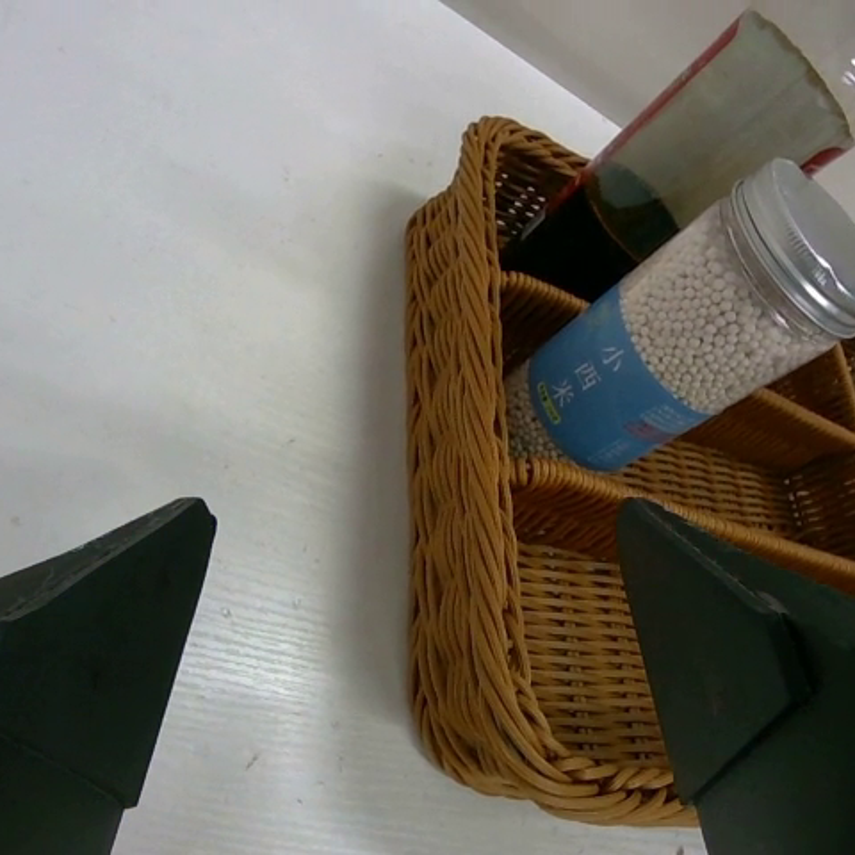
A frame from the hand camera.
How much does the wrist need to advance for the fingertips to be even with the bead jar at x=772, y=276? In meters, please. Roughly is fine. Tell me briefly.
About 0.08 m, forward only.
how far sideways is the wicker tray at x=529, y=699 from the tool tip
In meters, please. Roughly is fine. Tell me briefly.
0.03 m right or so.
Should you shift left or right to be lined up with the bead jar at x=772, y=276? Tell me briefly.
Confirmed: right.
